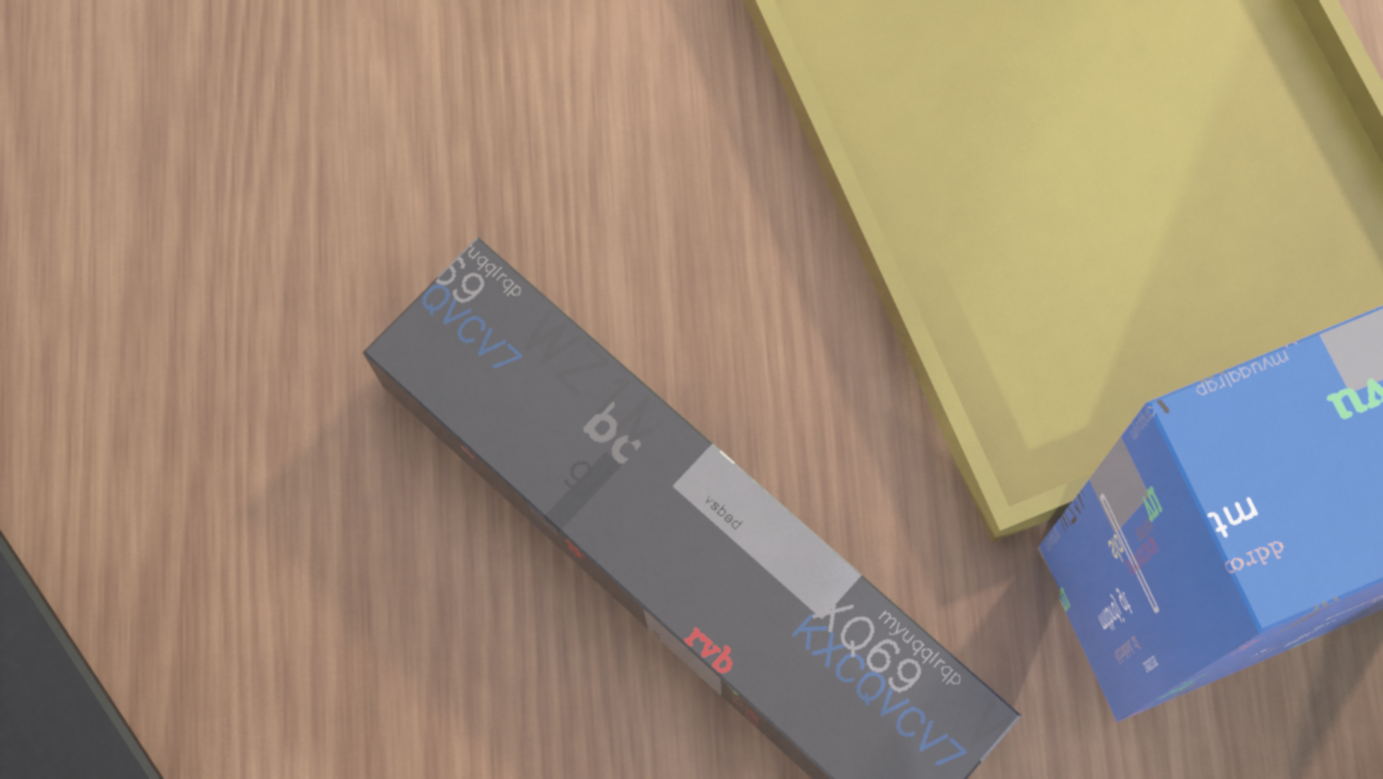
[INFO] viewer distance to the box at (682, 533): 57 centimetres
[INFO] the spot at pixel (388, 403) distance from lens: 62 centimetres
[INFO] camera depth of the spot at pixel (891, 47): 64 centimetres
